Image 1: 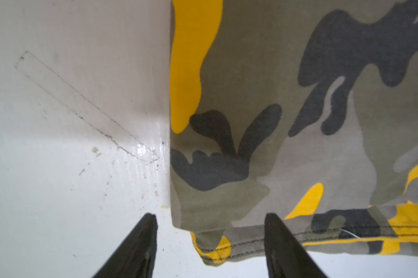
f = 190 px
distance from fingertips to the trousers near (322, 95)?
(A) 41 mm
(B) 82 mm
B
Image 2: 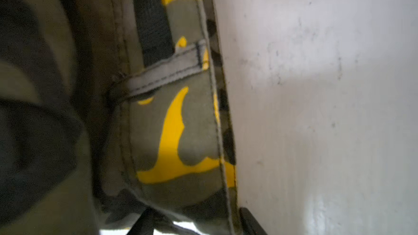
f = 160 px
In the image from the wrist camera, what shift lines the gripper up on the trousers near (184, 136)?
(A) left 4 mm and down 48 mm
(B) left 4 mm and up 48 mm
B
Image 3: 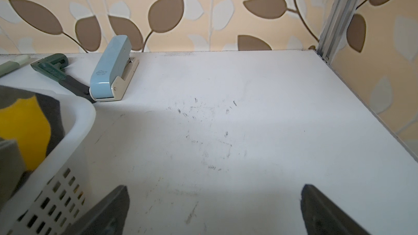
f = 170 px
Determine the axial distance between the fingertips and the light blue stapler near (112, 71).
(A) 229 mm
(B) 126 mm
A
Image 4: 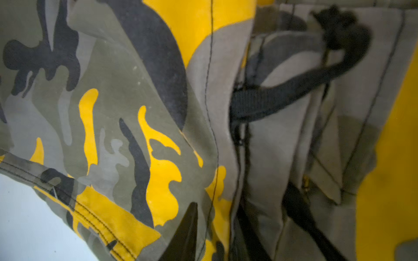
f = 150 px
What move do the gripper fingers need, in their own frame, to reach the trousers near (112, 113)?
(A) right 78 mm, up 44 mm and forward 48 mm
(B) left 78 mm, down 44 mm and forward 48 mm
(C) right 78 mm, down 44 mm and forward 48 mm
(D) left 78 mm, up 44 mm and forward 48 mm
D
